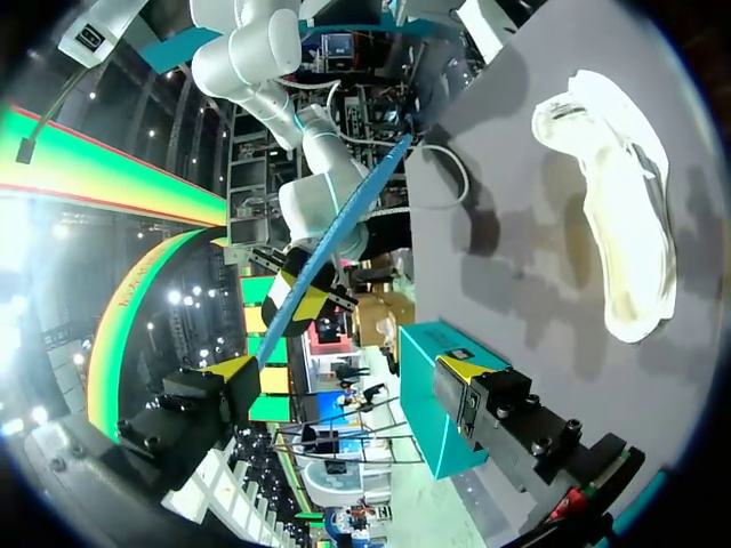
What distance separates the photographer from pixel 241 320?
21.704ft

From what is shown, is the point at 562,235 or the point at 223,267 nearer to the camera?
the point at 562,235

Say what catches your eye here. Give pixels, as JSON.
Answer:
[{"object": "insole", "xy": [331, 239]}, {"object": "shoe", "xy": [616, 218]}]

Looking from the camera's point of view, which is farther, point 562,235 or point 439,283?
point 439,283

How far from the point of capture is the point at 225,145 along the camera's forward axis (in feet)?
17.228

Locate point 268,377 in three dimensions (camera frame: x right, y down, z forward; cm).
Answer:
(-267.0, 314.2, 647.5)

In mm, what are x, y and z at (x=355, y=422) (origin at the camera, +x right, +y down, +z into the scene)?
(-44, 3800, 5294)

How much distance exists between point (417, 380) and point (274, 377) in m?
6.918

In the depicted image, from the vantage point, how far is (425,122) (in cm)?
211.4

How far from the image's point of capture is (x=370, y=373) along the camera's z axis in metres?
5.766

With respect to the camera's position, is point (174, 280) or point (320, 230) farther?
point (174, 280)

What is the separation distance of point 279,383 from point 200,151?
6.925m

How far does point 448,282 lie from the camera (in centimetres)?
67.2

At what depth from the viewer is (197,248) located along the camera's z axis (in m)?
4.869

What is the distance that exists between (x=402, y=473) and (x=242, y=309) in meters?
6.054

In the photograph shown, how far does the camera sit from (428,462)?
17.68 inches

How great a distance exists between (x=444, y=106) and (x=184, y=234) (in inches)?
220.66

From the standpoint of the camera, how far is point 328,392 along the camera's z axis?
6319mm
